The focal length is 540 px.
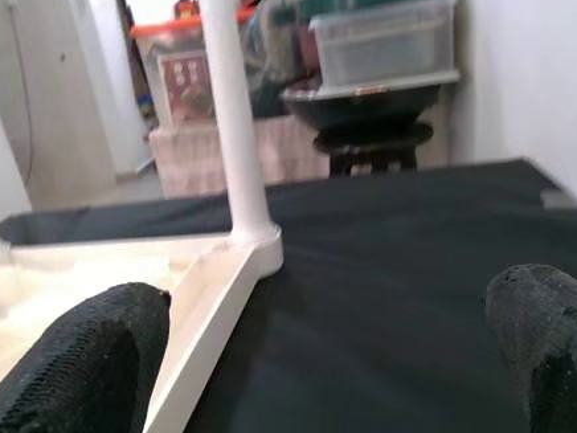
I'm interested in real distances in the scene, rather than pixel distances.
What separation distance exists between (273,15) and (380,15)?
0.442 metres

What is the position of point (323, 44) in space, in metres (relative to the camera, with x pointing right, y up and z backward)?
(0.067, 0.332, -1.053)

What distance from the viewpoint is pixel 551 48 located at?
2.025 feet

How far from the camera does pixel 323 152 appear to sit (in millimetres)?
1170

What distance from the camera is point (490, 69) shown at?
2.781 feet

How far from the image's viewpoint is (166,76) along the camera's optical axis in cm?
142.8

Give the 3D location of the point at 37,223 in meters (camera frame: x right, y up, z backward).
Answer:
(-0.368, -0.010, -0.781)

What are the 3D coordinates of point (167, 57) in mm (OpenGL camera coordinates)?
(-318, 413, -1412)

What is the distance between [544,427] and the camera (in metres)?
0.079

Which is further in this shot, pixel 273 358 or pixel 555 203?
pixel 555 203

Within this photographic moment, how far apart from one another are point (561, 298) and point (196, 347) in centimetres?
30.3

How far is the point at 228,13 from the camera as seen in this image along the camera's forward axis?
446mm

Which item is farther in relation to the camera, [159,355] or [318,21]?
[318,21]

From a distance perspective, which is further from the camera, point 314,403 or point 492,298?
point 314,403

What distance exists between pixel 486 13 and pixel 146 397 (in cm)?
89.1

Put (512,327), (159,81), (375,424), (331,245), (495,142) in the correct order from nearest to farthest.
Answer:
(512,327) → (375,424) → (331,245) → (495,142) → (159,81)

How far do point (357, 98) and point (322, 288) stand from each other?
65.8 centimetres

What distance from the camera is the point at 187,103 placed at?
4.744ft

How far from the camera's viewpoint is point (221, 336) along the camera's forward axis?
0.393 metres

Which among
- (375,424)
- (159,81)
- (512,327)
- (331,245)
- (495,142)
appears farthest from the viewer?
(159,81)

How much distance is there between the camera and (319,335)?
1.295ft

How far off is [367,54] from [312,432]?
0.871 m

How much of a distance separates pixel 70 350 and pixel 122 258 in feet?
1.584
